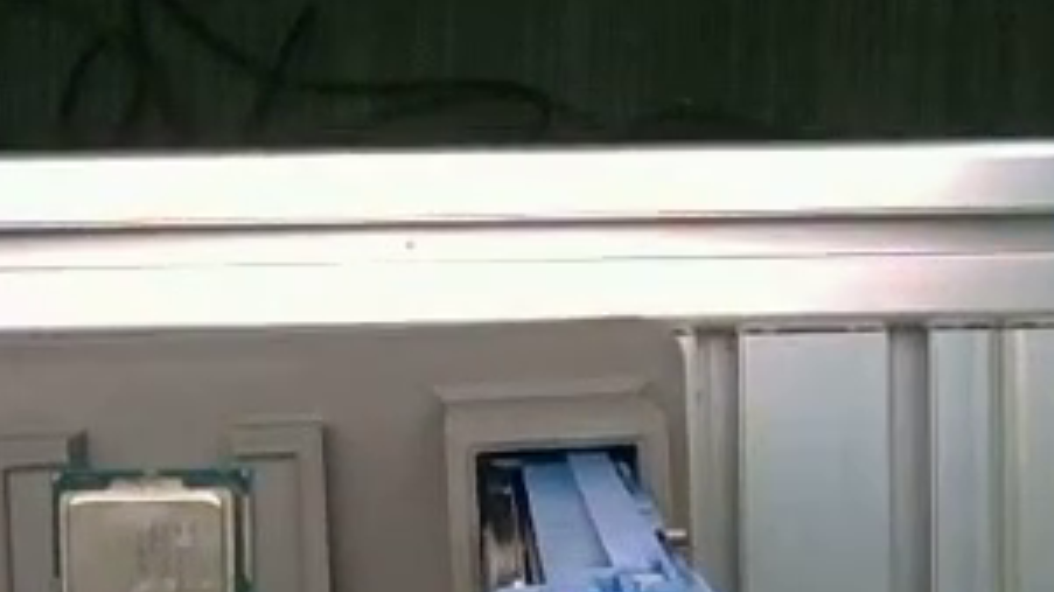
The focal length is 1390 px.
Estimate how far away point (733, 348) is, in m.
0.284
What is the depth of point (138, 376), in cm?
27.0
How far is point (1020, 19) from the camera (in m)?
1.100
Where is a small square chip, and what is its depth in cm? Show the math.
Position in the image: (152, 544)
Edge pixels: (61, 569), (246, 569)
Apparent span = 246 - 61 = 185 px
Physical span ≈ 3.5 cm
Distance = focal length * physical span / apparent span = 1390 * 3.5 / 185 = 26.3 cm
